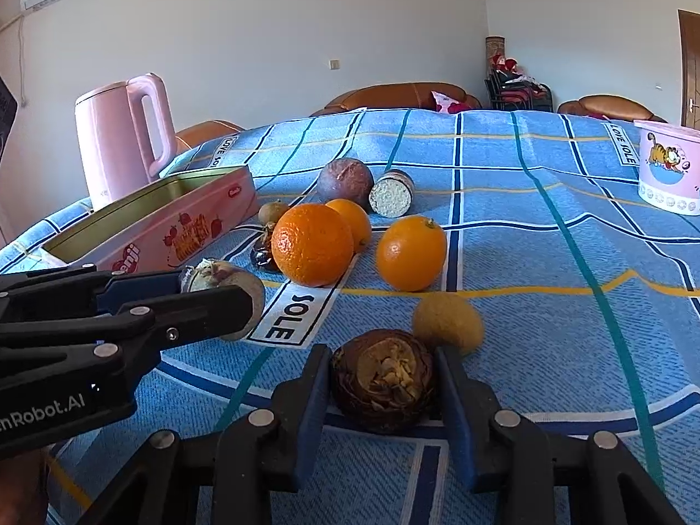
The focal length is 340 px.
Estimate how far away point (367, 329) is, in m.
0.15
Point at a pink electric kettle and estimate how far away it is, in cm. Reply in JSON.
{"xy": [121, 163], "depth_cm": 39.7}
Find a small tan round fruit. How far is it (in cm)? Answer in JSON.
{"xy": [445, 317], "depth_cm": 12.6}
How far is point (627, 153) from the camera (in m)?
0.34
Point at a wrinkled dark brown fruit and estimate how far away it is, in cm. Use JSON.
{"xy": [381, 372], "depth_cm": 10.0}
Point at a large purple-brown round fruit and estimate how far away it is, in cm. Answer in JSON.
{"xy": [344, 178], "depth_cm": 25.4}
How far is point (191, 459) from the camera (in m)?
0.06
